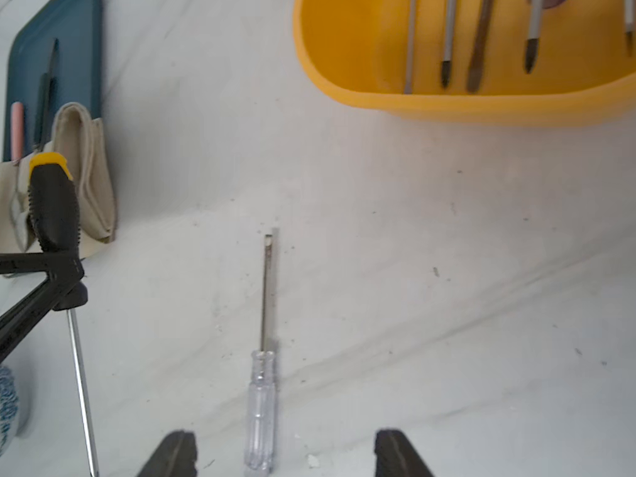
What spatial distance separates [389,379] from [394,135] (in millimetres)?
125

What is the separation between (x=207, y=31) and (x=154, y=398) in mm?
284

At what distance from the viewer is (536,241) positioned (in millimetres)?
201

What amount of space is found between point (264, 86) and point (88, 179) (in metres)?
0.191

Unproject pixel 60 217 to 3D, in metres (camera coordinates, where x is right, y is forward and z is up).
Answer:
(-0.135, 0.209, 0.011)

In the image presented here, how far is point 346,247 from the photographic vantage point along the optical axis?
0.831 ft

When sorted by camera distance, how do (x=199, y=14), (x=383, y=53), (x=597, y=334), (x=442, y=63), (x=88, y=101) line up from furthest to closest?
(x=88, y=101) > (x=199, y=14) > (x=383, y=53) > (x=442, y=63) > (x=597, y=334)

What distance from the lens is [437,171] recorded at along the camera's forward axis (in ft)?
0.746

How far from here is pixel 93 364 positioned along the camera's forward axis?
1.279 ft

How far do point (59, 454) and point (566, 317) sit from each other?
0.456m

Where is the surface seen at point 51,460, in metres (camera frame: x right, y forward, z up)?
(-0.271, 0.418, -0.209)

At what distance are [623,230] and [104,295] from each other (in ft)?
1.282

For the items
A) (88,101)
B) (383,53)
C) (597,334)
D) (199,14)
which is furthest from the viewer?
(88,101)

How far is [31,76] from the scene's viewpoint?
0.521 meters

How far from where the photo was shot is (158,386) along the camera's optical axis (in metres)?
0.337

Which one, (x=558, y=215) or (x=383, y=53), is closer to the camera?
(x=558, y=215)

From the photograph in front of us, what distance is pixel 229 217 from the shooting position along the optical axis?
0.307m

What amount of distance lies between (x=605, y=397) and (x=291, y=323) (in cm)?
15.9

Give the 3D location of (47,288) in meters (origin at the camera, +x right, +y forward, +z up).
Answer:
(-0.134, 0.200, -0.023)

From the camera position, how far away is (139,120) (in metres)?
0.378

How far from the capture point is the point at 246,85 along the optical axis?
1.005 ft

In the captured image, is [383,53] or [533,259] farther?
[383,53]
